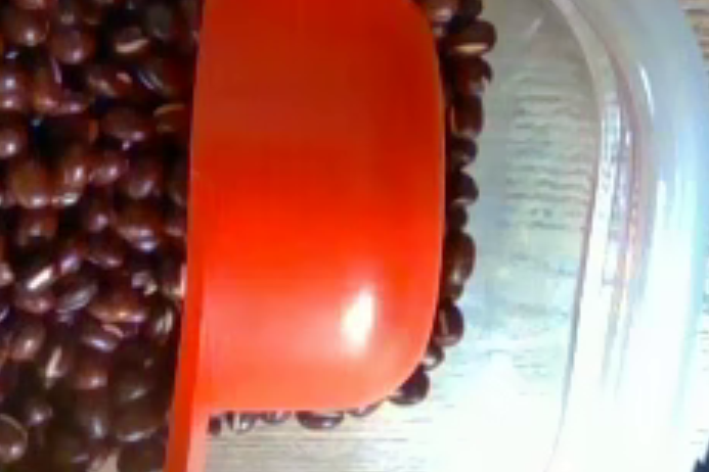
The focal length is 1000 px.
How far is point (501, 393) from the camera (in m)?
0.21
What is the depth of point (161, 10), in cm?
12.8
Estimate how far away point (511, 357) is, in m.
0.20
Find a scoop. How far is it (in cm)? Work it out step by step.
Location: (314, 127)
Opposite edges: (185, 301), (430, 325)
Size in the image = √((430 − 185)² + (325 − 301)²) = 246 px
Actual size ≈ 2.8 cm
Distance from the camera = focal length × actual size ÷ size in the image = 1000 × 2.8 ÷ 246 = 11.4 cm
